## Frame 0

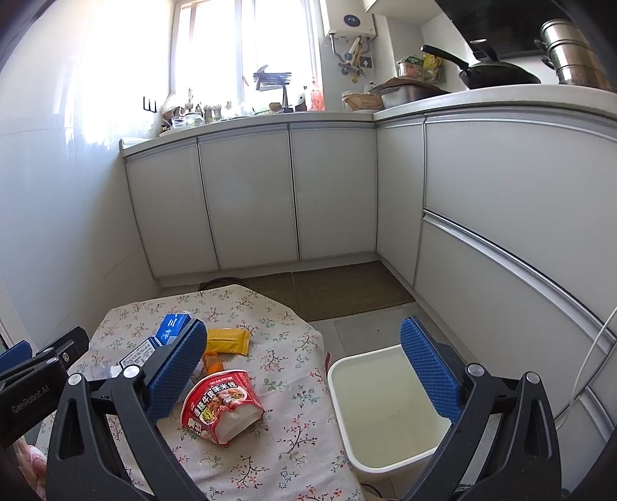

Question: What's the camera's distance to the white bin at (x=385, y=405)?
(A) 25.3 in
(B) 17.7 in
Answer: (B) 17.7 in

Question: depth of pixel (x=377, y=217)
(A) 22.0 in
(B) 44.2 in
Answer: (B) 44.2 in

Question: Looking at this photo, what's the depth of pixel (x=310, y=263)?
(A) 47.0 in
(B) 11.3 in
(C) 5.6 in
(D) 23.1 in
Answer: (A) 47.0 in

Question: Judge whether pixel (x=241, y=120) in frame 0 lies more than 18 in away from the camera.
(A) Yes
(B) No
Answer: (A) Yes

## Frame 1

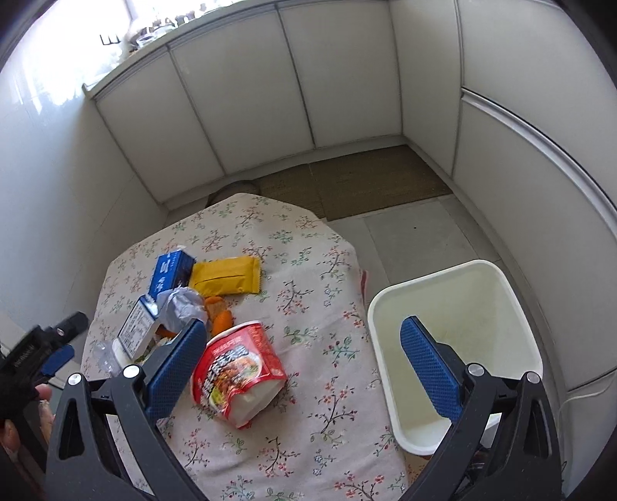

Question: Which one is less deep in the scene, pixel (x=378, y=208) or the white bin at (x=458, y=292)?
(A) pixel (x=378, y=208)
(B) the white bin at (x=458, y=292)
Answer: (B) the white bin at (x=458, y=292)

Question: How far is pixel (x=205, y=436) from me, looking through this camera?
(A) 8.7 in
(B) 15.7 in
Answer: (A) 8.7 in

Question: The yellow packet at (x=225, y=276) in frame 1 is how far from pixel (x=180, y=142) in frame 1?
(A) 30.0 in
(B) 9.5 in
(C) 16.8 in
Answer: (A) 30.0 in

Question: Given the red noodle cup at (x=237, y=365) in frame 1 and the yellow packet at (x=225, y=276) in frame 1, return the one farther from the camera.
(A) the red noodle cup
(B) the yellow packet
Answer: (B) the yellow packet

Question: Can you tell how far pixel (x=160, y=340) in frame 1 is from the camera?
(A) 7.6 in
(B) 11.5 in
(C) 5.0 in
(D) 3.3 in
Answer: (B) 11.5 in

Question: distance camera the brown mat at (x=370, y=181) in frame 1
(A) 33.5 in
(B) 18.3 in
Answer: (A) 33.5 in

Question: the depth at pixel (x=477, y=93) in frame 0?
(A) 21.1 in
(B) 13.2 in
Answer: (B) 13.2 in

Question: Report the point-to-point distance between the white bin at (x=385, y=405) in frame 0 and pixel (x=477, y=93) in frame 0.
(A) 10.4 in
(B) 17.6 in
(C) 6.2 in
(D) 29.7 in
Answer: (D) 29.7 in

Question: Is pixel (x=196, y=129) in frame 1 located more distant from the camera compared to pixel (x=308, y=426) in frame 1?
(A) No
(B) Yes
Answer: (B) Yes

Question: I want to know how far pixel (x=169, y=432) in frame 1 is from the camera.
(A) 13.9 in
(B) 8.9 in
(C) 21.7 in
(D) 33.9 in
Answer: (B) 8.9 in

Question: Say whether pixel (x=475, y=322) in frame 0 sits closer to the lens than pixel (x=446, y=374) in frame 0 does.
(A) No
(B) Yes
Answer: (A) No

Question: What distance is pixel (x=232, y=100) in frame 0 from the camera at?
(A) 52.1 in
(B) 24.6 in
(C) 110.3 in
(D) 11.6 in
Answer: (A) 52.1 in

